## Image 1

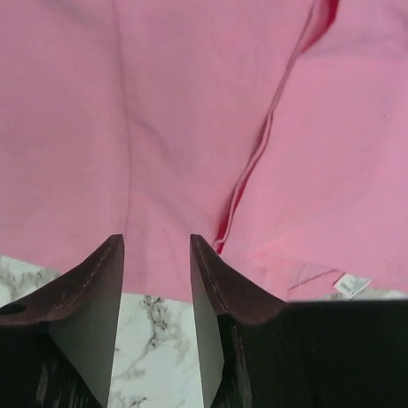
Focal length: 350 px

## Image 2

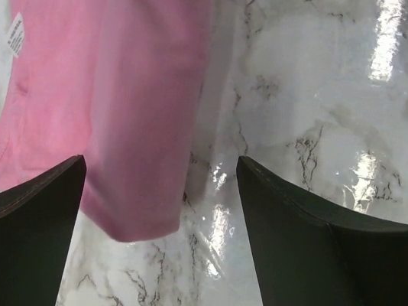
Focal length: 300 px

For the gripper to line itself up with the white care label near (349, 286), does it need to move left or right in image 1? right
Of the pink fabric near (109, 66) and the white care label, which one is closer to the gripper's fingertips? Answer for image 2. the pink fabric
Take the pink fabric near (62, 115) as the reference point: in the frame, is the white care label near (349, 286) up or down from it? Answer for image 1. down
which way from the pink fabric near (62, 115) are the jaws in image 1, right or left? right
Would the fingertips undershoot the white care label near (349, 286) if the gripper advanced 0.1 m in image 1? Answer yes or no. no
